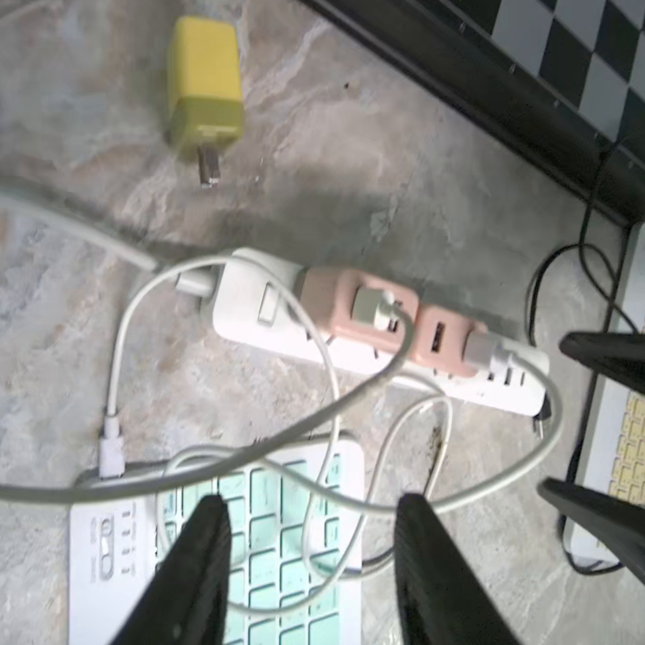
- planar gripper move to the yellow charger at column 204, row 76: 43 millimeters left, 69 millimeters up
- tool tip to the white power strip at column 248, row 311: 128 millimeters
- the yellow charger at column 204, row 76 offset from the jaw tips along pointing direction: 133 millimeters
